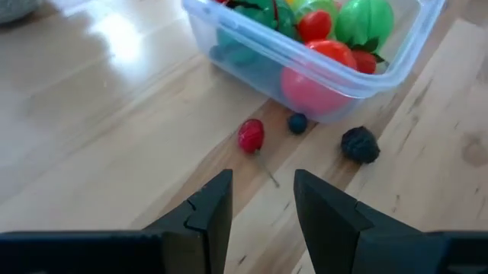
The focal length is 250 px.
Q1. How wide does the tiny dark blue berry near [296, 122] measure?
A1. 16 millimetres

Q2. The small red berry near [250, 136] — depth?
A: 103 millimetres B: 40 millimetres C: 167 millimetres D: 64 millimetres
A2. C

